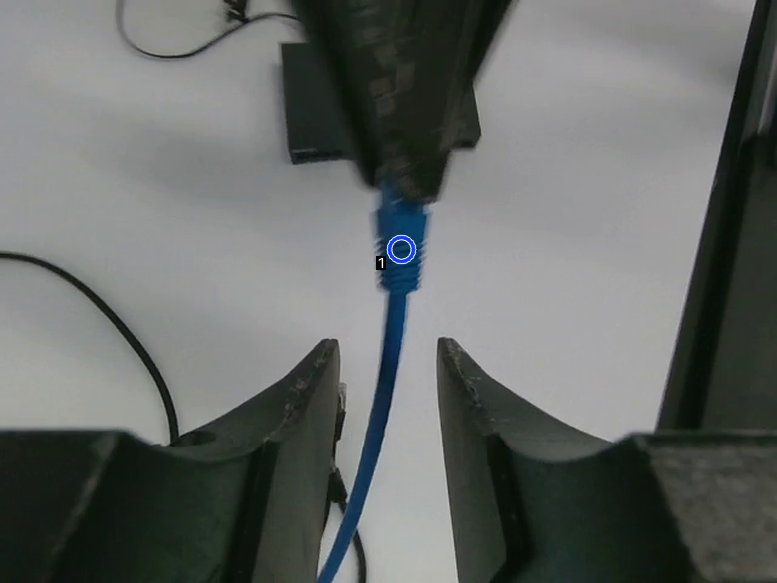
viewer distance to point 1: 11.9 cm
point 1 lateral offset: right: 0.4 cm
